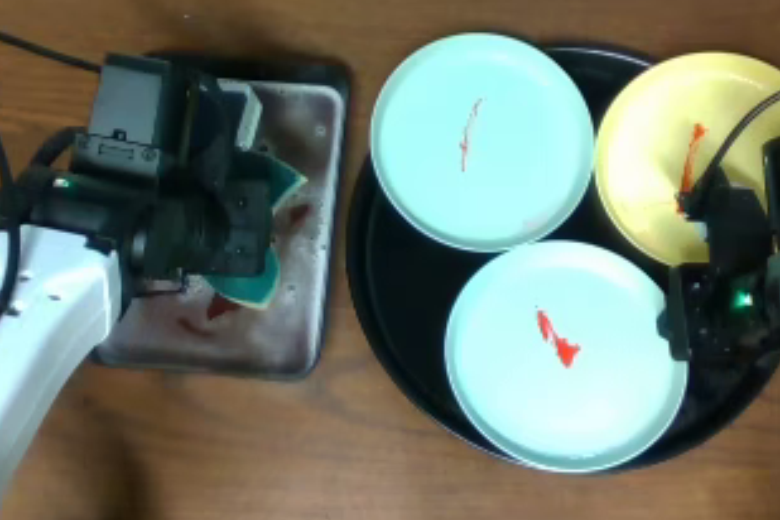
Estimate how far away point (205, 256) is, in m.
0.74
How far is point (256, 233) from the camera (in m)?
0.75
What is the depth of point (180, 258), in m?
0.71
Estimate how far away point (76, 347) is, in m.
0.56
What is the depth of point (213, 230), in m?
0.73
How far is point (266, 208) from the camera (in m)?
0.74
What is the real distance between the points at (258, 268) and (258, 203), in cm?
4.2
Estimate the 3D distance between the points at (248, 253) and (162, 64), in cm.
15.9
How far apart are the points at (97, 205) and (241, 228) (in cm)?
17.3
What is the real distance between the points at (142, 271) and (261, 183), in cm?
16.0
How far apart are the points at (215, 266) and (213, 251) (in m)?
0.02
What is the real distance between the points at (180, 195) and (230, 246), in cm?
6.8
